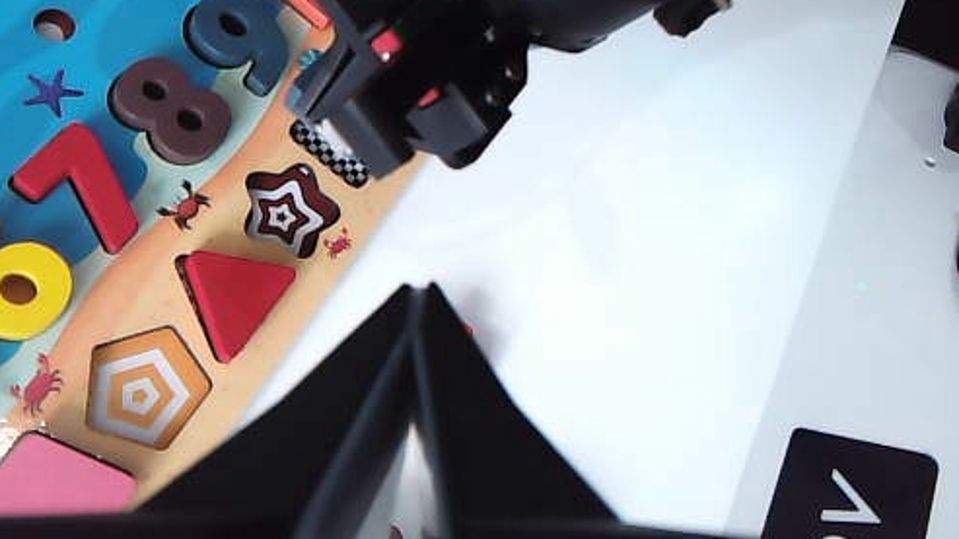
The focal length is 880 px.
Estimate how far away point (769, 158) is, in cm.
44.9
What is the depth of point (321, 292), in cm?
35.4
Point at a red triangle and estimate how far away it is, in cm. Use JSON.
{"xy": [236, 290], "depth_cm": 33.3}
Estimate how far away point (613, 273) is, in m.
0.397
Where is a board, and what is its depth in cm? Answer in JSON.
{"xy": [92, 226], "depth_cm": 32.6}
